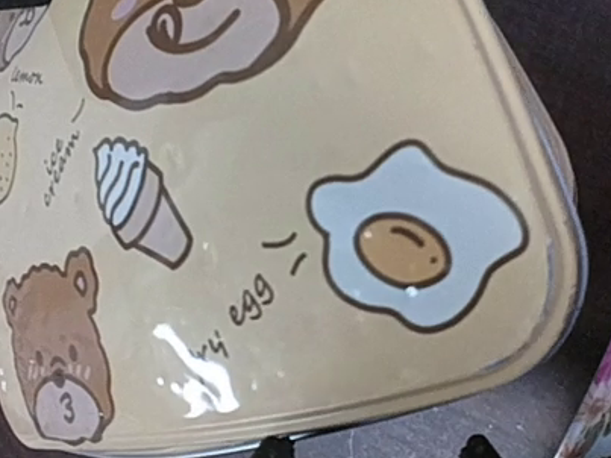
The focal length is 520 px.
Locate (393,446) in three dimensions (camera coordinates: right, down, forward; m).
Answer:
(0.026, 0.070, 0.153)

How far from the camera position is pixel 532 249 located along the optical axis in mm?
69

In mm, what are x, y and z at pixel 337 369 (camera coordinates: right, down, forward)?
(5, 24, 85)

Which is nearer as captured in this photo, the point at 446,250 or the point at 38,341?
the point at 446,250

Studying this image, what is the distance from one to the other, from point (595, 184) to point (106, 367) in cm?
13.5

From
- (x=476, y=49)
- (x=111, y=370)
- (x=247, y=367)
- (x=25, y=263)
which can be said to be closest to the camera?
(x=476, y=49)

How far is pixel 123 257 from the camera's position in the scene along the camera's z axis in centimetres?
11.3

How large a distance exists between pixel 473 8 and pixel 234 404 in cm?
8.4

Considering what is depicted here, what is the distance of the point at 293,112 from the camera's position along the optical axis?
3.54 inches

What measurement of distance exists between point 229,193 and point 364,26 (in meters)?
0.039

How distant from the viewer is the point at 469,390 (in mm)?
75

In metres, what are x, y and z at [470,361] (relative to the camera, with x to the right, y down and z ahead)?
(0.025, 0.021, 0.074)

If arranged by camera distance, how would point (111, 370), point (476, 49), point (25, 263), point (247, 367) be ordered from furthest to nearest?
1. point (25, 263)
2. point (111, 370)
3. point (247, 367)
4. point (476, 49)

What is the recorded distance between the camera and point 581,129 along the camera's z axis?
12.5 cm

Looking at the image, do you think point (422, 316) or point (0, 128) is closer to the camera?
point (422, 316)

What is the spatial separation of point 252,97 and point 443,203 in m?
0.042

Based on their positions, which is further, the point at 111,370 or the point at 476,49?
the point at 111,370

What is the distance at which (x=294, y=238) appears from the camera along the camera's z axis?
3.53 inches

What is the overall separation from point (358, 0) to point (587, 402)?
10.6 cm

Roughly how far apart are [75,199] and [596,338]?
142mm

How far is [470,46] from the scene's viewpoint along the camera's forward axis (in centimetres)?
7.4

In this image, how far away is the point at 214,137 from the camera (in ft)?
0.324

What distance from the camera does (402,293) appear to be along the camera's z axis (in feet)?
0.261
